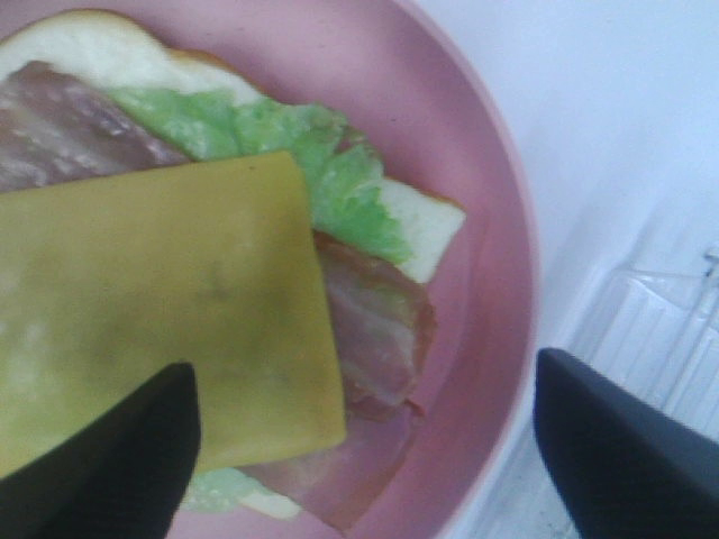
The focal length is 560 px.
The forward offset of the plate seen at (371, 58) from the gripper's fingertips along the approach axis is 3 in.
